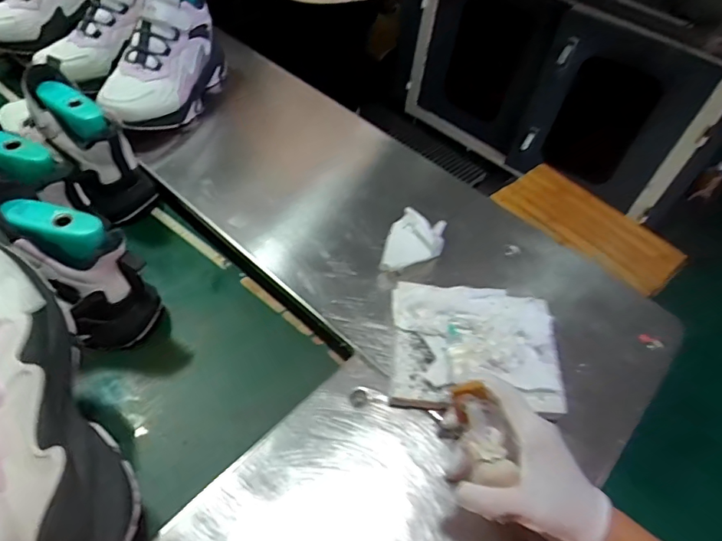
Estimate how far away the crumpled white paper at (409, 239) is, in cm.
57.2
